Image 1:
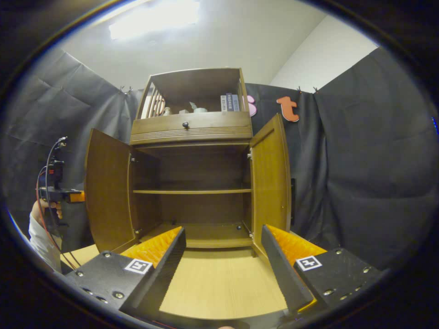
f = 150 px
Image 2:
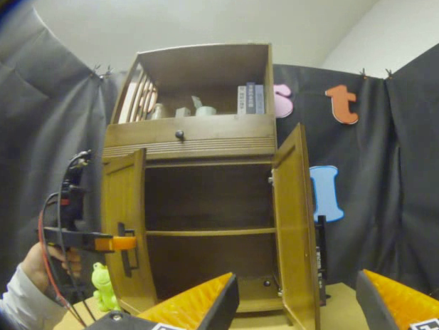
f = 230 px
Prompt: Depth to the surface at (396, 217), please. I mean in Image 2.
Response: Maybe 88.0 cm.

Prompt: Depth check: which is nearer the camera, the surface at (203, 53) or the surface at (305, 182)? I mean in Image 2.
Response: The surface at (305, 182) is nearer.

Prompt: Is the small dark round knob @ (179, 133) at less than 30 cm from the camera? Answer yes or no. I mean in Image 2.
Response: No

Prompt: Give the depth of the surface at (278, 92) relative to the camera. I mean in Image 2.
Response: Depth: 118.0 cm.

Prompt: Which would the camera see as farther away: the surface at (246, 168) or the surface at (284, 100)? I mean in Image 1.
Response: The surface at (284, 100) is further.

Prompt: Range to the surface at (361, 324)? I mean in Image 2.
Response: The camera is 45.2 cm from the surface at (361, 324).

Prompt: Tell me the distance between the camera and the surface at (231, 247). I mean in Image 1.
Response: Roughly 70.4 cm from the viewpoint.

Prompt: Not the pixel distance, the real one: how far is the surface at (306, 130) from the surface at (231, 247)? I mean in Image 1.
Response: That's roughly 114.2 cm.

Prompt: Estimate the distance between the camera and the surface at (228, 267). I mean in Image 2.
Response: 98.1 cm, roughly.

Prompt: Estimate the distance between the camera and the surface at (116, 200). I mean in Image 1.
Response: Maybe 48.5 cm.

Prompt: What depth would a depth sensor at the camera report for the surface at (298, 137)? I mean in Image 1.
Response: 104.0 cm, roughly.

